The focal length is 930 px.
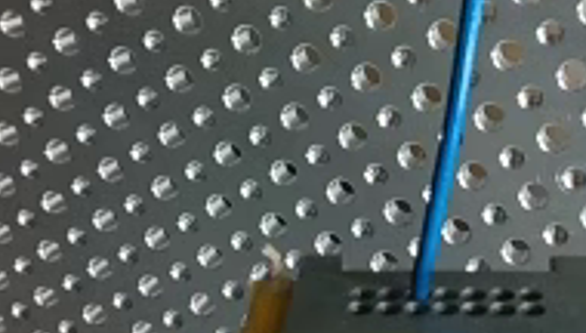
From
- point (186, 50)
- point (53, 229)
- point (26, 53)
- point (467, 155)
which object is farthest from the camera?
point (53, 229)

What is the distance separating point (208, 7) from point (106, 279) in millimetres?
113

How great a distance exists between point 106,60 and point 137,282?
0.082m

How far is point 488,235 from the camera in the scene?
28.9cm

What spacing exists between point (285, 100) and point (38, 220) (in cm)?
11.0

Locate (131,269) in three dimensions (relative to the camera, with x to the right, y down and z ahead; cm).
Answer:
(-5.7, 3.7, 34.5)

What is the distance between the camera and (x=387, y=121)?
0.946ft

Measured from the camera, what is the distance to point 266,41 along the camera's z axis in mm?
294

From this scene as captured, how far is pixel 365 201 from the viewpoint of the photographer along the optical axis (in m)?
0.301

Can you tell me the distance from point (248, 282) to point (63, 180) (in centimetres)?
7.4

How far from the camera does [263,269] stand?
32.5 cm

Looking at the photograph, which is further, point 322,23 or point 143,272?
point 143,272

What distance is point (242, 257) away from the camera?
1.070 feet

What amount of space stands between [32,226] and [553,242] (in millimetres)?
189

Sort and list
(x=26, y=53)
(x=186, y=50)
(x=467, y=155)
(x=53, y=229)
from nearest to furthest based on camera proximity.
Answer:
(x=467, y=155) < (x=186, y=50) < (x=26, y=53) < (x=53, y=229)

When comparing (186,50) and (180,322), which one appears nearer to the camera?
(186,50)

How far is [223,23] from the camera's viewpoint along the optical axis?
29.7cm

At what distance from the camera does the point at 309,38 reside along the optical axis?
0.945 ft

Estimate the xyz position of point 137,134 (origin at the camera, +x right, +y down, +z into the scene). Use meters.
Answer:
(-0.051, -0.011, 0.323)

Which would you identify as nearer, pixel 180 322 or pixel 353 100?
pixel 353 100

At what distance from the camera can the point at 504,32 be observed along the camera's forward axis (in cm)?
26.5

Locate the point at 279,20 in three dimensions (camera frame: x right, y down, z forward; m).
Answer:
(-0.004, -0.045, 0.290)
